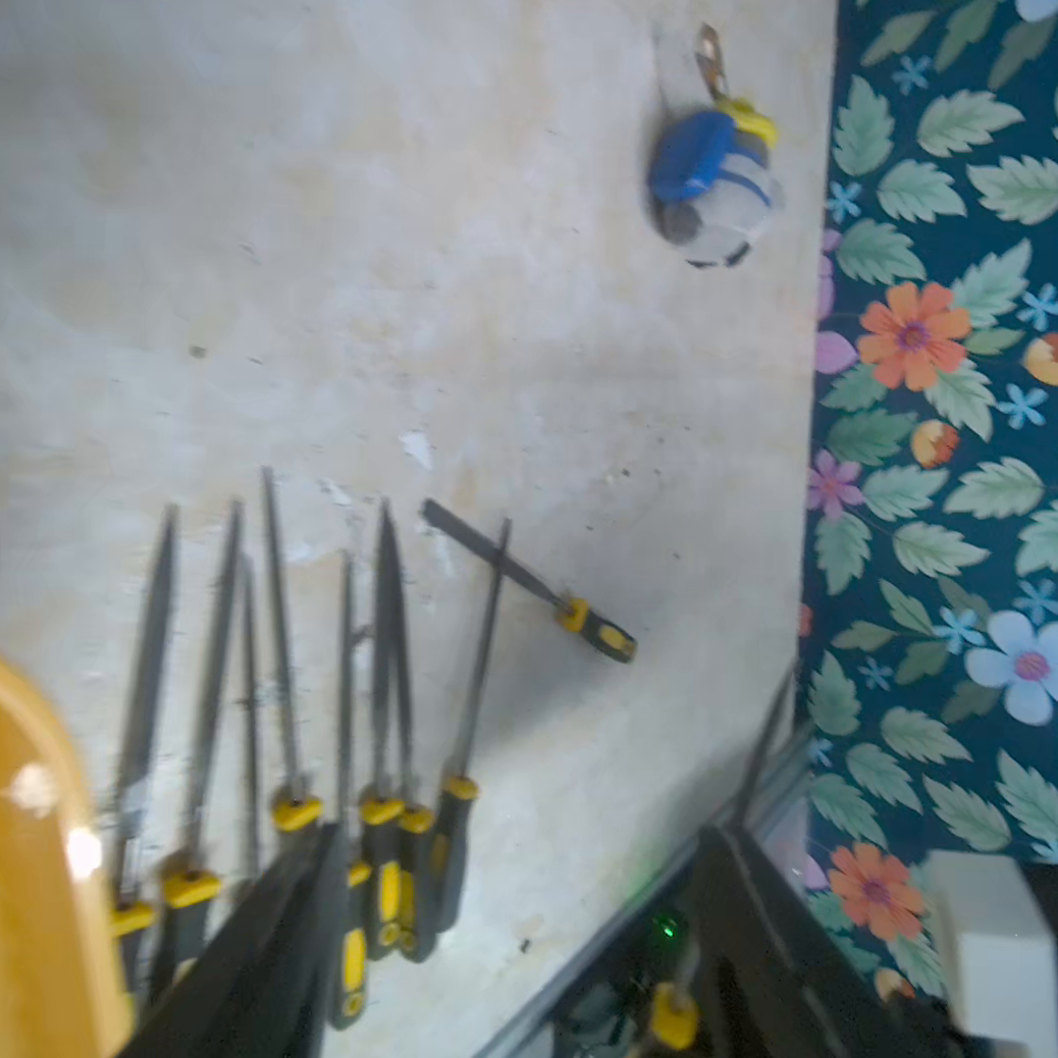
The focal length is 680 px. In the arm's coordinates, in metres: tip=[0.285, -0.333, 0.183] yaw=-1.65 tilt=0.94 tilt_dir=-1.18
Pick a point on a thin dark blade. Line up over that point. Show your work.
Thin dark blade: pixel (139, 738)
Going straight down, the gripper lands at: (94, 616)
Gap right in the image ≈ 0.010 m
Gap up in the image ≈ -0.039 m
Image right, in the arm's axes = (cos(yaw), sin(yaw)) = (cos(-1.65), sin(-1.65)) = (-0.079, -0.997)
Image up, in the arm's axes = (-sin(yaw), cos(yaw)) = (0.997, -0.079)
Move = gap right × image right + gap up × image up = 0.010 × (-0.079, -0.997) + (-0.039) × (0.997, -0.079) = (-0.040, -0.007) m
Goal = tip + move = (0.285, -0.333) + (-0.040, -0.007) = (0.245, -0.340) m
Length of the move = √((-0.040)² + (-0.007)²) = 0.041 m
Lined up before the move (within 0.02 m)? 0.041 ≥ 0.02, so no
